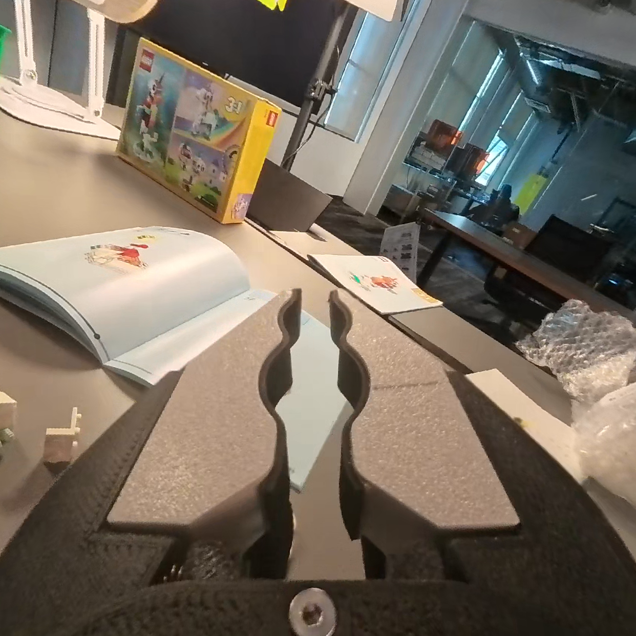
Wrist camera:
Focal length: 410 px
pixel (39,545) observed depth: 6.0 centimeters
pixel (398,42) distance from lens: 489.4 centimeters
estimated depth of pixel (230,128): 46.1 centimeters
range to pixel (629,53): 393.0 centimeters
distant one of pixel (5,473), pixel (364,448): Pixel (5,473)
lens-to-pixel (159,156) distance: 51.8 centimeters
